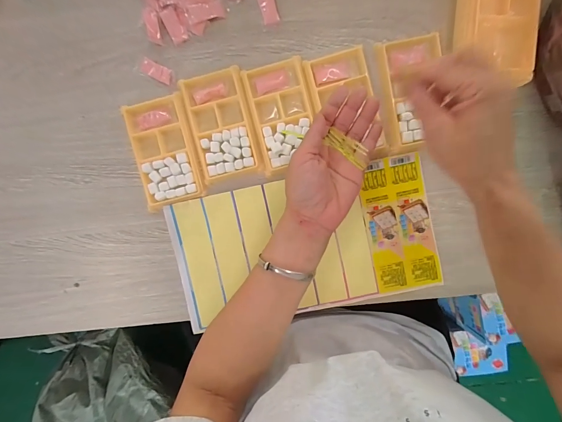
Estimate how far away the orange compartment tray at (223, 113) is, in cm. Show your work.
Edges: (208, 73), (236, 177)
True size ≈ 13.7 cm
Size in pixels = √((236 − 208)² + (177 − 73)²) = 108 px
Focal length ≈ 290 px
Distance = focal length × true size ÷ size in pixels = 290 × 13.7 ÷ 108 = 36.8 cm
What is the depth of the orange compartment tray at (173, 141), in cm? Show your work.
Edges: (150, 100), (179, 202)
True size ≈ 13.6 cm
Size in pixels = √((179 − 150)² + (202 − 100)²) = 106 px
Distance = focal length × true size ÷ size in pixels = 290 × 13.6 ÷ 106 = 37.2 cm
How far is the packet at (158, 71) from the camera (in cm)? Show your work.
Edges: (140, 63), (172, 79)
True size ≈ 4.4 cm
Size in pixels = √((172 − 140)² + (79 − 63)²) = 36 px
Distance = focal length × true size ÷ size in pixels = 290 × 4.4 ÷ 36 = 35.4 cm
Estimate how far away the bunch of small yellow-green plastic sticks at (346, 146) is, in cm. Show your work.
Edges: (327, 132), (368, 162)
True size ≈ 5.4 cm
Size in pixels = √((368 − 327)² + (162 − 132)²) = 51 px
Distance = focal length × true size ÷ size in pixels = 290 × 5.4 ÷ 51 = 30.7 cm
